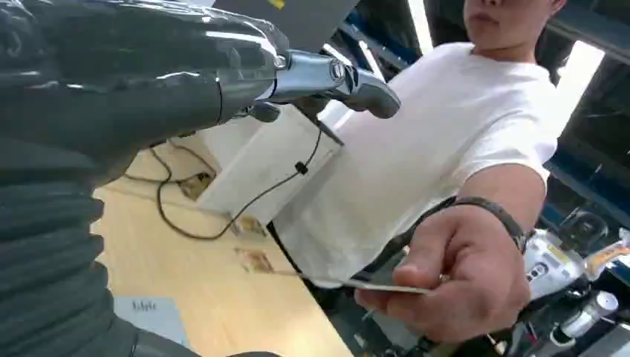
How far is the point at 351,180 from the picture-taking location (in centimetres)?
72.0

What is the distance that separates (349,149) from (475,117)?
0.884ft

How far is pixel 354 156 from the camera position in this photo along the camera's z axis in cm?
72.4

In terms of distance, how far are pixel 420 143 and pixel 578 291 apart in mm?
1667

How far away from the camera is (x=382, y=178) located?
68.4 cm

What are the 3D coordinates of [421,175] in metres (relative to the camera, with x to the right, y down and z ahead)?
(0.207, -0.010, 0.648)

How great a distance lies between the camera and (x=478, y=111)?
60.8cm

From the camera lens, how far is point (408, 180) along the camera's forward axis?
661 mm

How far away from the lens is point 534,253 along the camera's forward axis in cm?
170.2

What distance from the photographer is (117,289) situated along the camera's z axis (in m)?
0.311

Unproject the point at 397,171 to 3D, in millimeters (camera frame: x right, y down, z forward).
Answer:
(163, -18, 668)

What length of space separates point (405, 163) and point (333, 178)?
171 millimetres

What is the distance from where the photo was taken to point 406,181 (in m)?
0.662

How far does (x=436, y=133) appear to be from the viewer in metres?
0.639

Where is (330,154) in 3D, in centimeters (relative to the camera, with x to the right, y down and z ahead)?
(2.4, -5.7, 70.3)
